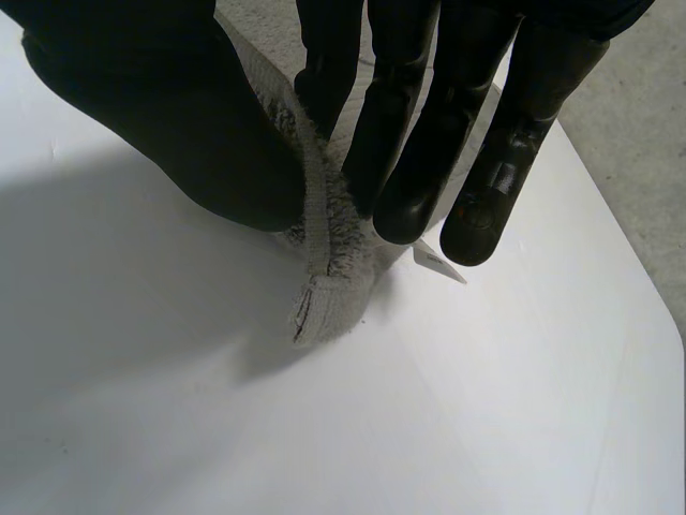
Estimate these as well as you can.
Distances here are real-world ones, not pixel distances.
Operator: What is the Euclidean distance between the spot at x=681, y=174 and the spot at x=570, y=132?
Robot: 14.6 centimeters.
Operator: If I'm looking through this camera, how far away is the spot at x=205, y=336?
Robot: 14.4 centimeters.
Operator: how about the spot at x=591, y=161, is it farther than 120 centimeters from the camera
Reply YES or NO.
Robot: NO.
